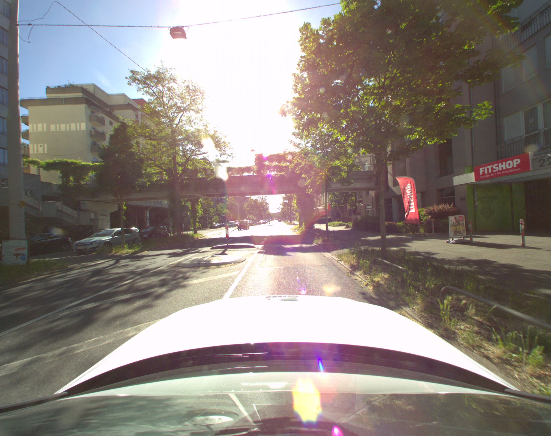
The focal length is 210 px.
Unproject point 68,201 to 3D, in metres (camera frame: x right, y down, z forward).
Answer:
(-22.49, -1.62, 22.01)

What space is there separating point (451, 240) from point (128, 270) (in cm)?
1237

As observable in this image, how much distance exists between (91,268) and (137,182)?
648 cm

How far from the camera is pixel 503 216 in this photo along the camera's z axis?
465 inches

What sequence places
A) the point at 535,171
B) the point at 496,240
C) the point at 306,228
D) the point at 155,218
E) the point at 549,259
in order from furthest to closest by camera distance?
the point at 155,218 → the point at 306,228 → the point at 535,171 → the point at 496,240 → the point at 549,259

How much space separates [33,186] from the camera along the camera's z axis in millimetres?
18962

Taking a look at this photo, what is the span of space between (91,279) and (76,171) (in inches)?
911

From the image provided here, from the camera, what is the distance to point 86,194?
74.1ft

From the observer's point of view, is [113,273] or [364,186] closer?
[113,273]

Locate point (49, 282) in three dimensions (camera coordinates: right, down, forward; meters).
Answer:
(-6.68, 1.89, 6.00)

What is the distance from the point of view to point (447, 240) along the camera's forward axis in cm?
865

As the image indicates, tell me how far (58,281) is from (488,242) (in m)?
14.8

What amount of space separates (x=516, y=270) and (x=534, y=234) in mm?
7963

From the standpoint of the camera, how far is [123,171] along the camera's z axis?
11409mm

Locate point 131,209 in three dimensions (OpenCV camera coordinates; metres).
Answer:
(-25.83, -1.32, 36.14)

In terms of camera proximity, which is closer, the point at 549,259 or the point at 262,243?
the point at 549,259

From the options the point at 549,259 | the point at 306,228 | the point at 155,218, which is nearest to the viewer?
the point at 549,259

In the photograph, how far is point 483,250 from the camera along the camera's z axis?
672 centimetres

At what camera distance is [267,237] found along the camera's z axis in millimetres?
17253

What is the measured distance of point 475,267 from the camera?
16.0ft

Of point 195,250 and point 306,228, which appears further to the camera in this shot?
point 306,228

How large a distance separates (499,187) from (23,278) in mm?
21725

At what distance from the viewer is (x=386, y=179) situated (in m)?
21.7
